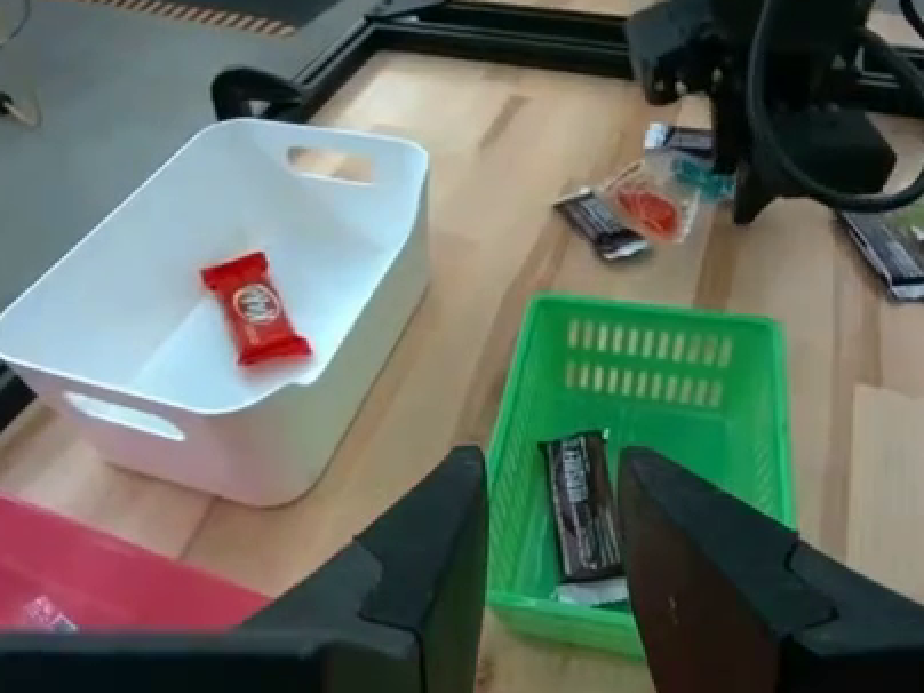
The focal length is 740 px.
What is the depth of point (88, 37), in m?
2.803
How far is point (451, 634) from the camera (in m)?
0.071
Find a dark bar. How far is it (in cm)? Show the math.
Location: (577, 508)
Opposite edges: (572, 435), (593, 582)
Size in the image = sqrt((593 - 572)^2 + (582 - 435)^2) = 148 px
True size: about 6.7 cm
Distance from the camera = focal length * true size / size in the image = 740 * 6.7 / 148 = 33.5 cm
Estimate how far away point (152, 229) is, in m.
0.386
